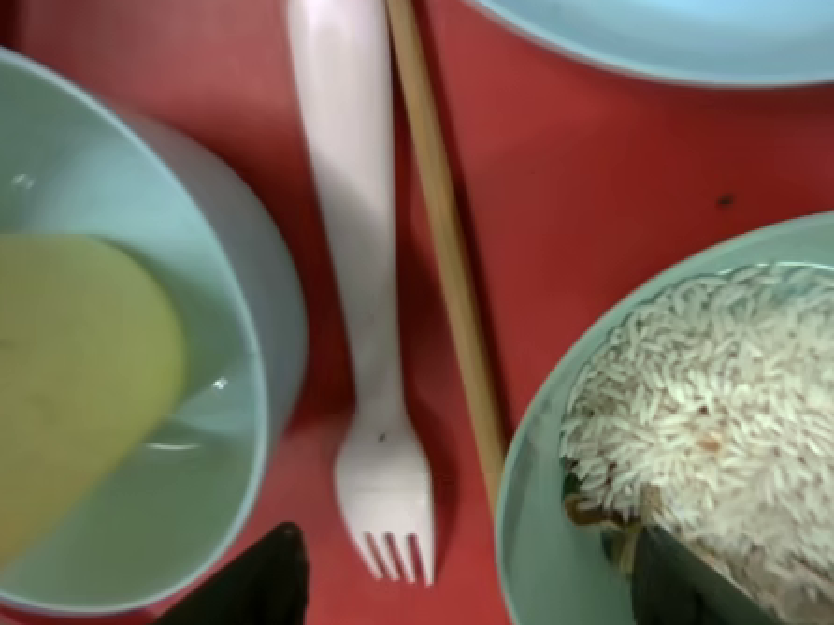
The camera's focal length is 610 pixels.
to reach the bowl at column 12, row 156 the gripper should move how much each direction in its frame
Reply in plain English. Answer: I'd say 108 millimeters left, 50 millimeters up and 73 millimeters forward.
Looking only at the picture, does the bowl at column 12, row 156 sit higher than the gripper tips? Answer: Yes.
